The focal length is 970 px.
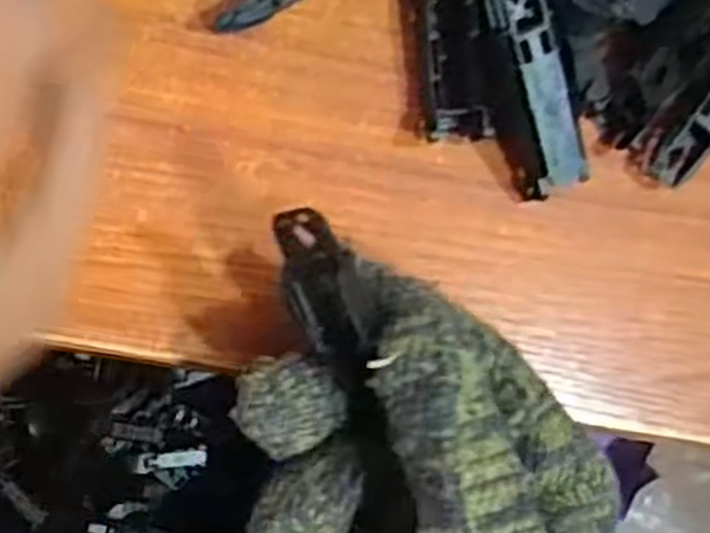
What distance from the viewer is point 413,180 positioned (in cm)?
29.4

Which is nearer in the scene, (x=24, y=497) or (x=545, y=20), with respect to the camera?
(x=545, y=20)

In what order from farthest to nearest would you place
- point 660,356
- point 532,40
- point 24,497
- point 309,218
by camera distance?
point 24,497 > point 660,356 > point 532,40 > point 309,218

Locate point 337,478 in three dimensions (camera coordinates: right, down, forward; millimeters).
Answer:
(-5, 53, 245)

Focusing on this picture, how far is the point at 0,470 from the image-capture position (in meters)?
0.65

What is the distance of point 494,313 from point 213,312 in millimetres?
83

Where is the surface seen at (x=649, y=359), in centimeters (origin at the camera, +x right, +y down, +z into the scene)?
(8.5, 2.9, 31.2)

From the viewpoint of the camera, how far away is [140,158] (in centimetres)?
26.8

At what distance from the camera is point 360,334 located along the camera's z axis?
0.24 metres

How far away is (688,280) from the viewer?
320mm

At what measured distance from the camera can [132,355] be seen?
0.861ft

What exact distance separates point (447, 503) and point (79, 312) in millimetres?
110

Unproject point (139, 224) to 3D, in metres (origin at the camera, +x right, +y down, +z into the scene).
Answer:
(-0.060, -0.012, 0.267)

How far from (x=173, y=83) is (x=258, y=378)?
0.294ft

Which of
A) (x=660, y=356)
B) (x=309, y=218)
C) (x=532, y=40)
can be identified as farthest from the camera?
(x=660, y=356)

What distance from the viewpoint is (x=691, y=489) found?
852mm

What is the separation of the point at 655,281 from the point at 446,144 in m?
0.08

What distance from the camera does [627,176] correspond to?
0.32m

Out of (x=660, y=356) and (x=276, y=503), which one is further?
(x=660, y=356)

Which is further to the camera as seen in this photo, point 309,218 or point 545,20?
point 545,20

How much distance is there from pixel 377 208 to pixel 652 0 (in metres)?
0.10

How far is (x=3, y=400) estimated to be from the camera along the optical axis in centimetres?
66.1
